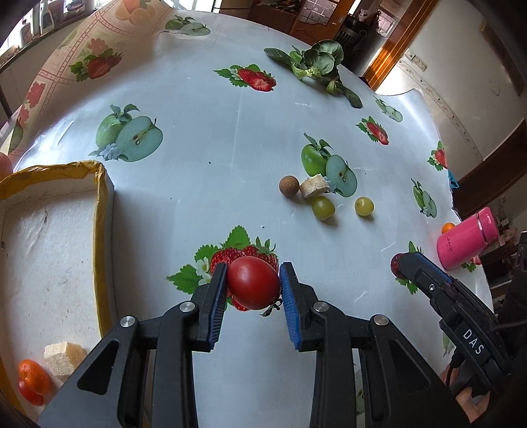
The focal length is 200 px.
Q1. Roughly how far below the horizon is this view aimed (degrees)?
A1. 63

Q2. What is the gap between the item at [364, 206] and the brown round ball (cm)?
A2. 8.5

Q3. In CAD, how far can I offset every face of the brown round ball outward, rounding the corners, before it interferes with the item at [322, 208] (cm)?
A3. 2.1

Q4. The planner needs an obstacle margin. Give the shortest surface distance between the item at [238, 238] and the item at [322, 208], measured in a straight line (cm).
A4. 7.6

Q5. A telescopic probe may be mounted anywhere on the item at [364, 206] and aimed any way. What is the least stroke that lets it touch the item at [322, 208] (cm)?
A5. 4.6

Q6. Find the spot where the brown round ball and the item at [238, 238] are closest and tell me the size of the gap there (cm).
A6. 5.5

